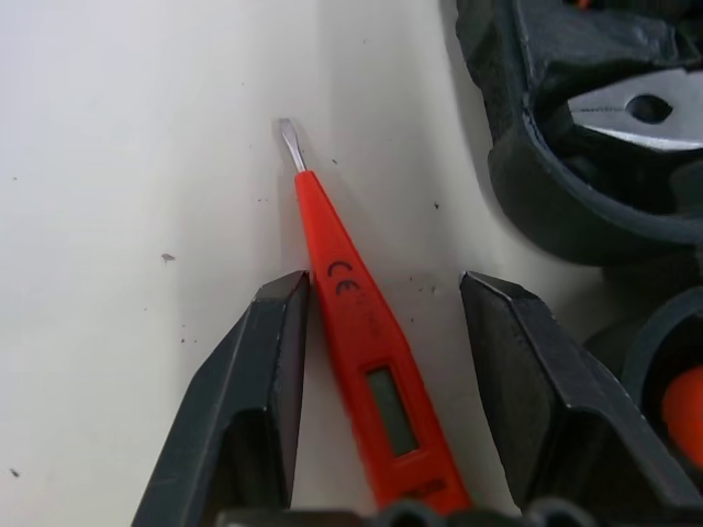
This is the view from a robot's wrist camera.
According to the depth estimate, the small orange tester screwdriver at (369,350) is 8.6 centimetres from the camera.
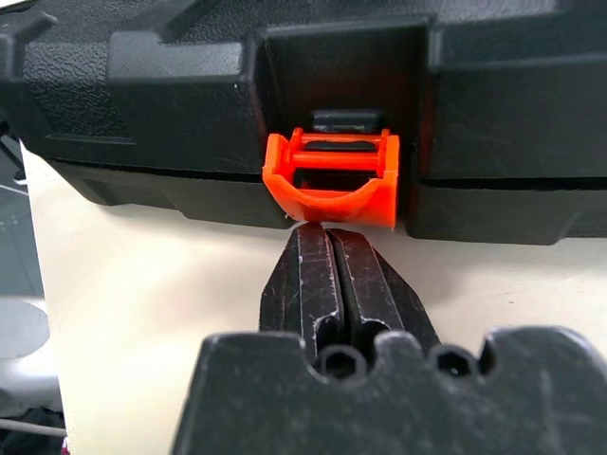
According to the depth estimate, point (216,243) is 13.1 centimetres from the camera.
